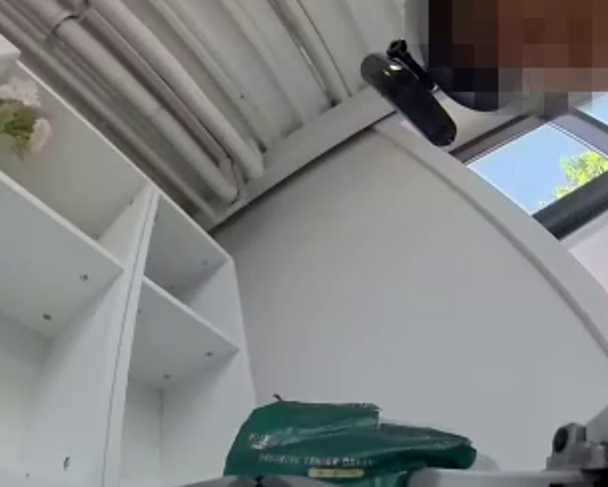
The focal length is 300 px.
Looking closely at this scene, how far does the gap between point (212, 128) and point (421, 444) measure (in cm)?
133.9

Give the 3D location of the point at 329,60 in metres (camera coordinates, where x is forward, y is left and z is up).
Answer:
(1.621, -0.159, 1.002)

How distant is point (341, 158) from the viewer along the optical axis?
1.640 metres

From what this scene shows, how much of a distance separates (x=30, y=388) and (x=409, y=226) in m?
1.166

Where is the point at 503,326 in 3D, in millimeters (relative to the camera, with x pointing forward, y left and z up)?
(718, -531, -191)

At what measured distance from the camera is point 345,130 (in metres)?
1.655

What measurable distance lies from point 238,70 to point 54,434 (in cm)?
172.8

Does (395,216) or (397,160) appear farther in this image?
(397,160)

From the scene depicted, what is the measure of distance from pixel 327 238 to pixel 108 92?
1089 mm

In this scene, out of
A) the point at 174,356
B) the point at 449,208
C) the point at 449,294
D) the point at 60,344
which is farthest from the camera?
the point at 449,208

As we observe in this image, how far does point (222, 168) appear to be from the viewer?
167.1cm

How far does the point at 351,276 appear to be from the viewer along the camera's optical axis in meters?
1.070

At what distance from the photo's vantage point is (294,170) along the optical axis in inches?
66.70

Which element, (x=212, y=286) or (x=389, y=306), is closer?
(x=212, y=286)

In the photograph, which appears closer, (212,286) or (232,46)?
(212,286)

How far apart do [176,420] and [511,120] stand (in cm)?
233.5

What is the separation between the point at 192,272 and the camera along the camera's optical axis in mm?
824

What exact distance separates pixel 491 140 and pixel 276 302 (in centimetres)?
162.5

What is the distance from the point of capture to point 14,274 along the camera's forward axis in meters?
0.339

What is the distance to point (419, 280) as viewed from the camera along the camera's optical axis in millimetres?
931

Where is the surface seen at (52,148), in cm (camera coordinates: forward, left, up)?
(52.9, 52.5, 23.8)

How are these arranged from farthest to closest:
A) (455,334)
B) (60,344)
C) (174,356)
1. (455,334)
2. (174,356)
3. (60,344)

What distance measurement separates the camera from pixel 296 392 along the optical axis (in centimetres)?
84.9
